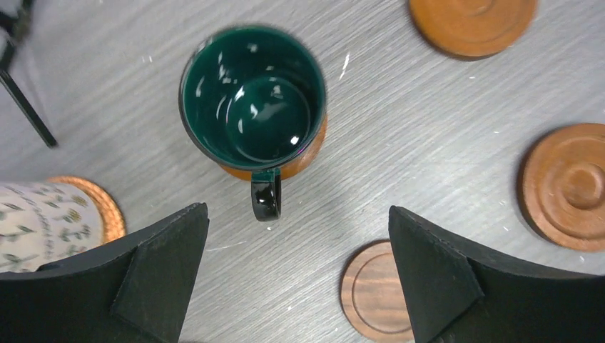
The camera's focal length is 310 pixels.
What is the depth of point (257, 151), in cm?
26.0
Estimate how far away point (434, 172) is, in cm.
27.3
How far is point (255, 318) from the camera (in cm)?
27.5
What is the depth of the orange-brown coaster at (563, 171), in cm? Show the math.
Physical span: about 10.0 cm
Edge pixels: (562, 128), (562, 245)
Span in the image = 245 - 128 = 117 px
Distance = focal length * physical span / span in the image = 310 * 10.0 / 117 = 26.5 cm
